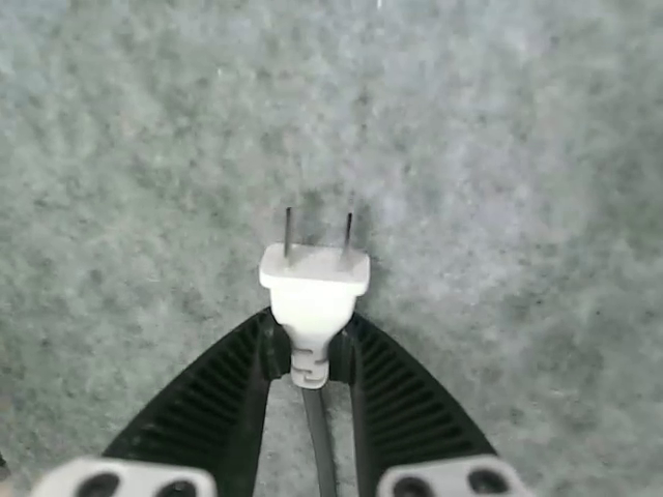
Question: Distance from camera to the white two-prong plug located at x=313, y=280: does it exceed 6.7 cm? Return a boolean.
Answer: true

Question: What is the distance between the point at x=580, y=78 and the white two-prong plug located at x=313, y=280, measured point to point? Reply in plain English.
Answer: About 7 cm apart.

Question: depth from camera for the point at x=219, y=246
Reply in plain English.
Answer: It's about 12 cm away.

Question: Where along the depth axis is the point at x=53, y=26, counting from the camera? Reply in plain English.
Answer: Approximately 10 cm.

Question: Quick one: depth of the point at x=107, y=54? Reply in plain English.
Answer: Roughly 10 cm.

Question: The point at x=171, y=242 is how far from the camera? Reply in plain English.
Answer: Approximately 12 cm.

